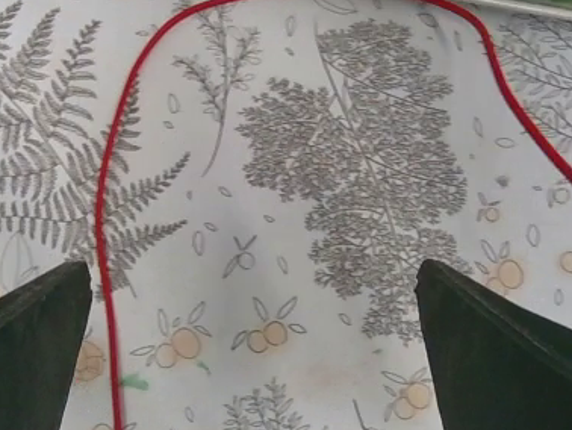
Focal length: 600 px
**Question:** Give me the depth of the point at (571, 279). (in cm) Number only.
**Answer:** 23.9

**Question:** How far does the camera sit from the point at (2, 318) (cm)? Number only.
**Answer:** 10.0

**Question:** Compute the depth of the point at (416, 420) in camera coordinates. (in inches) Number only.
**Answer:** 9.4

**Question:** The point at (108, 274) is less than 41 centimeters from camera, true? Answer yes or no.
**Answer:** Yes

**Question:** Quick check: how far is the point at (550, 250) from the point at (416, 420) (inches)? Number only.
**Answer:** 3.4

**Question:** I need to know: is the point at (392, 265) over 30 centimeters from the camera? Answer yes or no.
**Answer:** No

